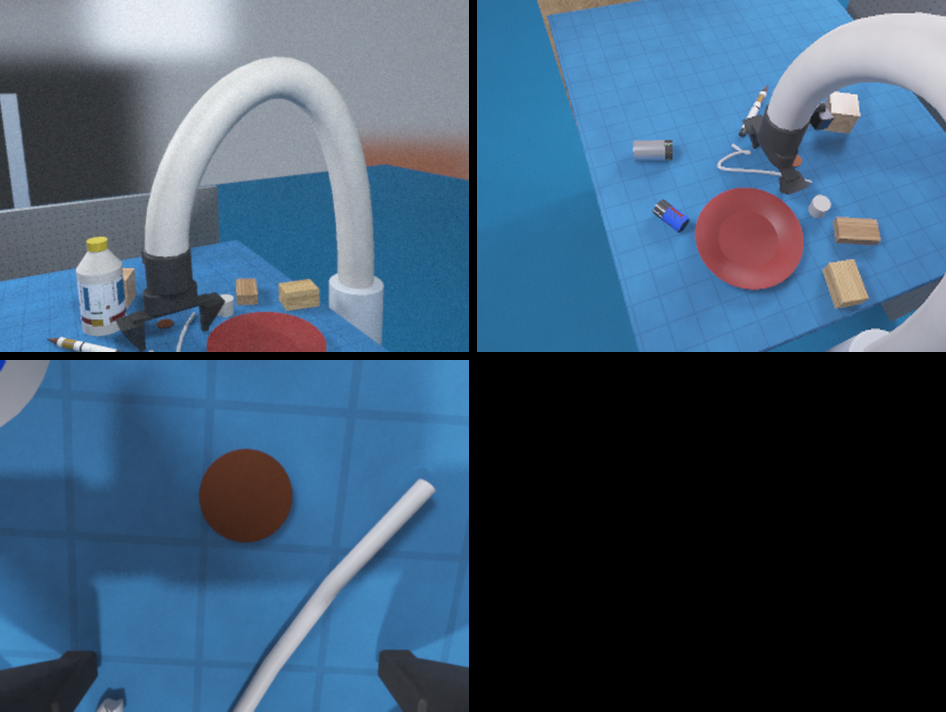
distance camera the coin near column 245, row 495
93 millimetres
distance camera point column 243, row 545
98 millimetres
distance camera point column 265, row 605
102 millimetres
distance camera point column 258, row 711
109 millimetres
